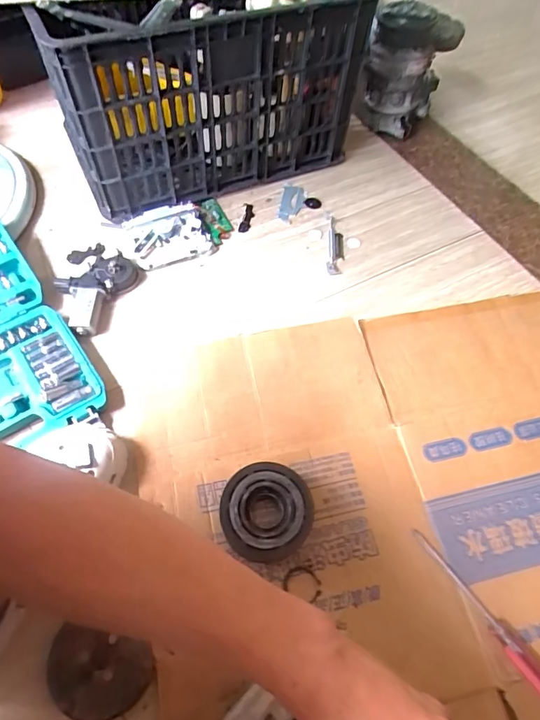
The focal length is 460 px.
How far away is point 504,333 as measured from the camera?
2.176ft

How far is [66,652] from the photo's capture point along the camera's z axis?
44.9 cm

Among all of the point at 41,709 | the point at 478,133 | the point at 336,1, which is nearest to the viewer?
the point at 41,709

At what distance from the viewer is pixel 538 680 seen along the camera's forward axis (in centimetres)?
43.6

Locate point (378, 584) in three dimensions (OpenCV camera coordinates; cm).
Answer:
(11.7, 24.2, 49.0)

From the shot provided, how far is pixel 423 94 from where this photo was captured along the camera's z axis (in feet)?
2.959

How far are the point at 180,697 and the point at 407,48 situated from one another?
40.40 inches

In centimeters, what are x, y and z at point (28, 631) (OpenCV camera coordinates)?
(-24.0, 26.9, 45.1)

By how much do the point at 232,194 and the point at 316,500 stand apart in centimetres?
53.8

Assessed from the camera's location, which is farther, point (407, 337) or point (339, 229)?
point (339, 229)

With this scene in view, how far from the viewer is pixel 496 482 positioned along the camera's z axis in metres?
0.549

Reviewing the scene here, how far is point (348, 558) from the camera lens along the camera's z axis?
0.504 meters

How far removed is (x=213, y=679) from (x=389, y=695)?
224mm

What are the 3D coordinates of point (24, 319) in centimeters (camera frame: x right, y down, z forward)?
(-33.7, -5.5, 62.3)

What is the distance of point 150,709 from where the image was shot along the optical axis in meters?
0.432

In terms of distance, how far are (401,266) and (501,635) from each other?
517 millimetres

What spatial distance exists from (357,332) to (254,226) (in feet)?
0.924

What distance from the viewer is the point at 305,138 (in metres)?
0.791

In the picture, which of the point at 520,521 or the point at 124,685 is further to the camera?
the point at 520,521

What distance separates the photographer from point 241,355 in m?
0.600

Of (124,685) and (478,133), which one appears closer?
(124,685)

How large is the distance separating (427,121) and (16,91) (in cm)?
86.2

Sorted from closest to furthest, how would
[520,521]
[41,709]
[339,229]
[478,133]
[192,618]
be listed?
1. [192,618]
2. [41,709]
3. [520,521]
4. [339,229]
5. [478,133]
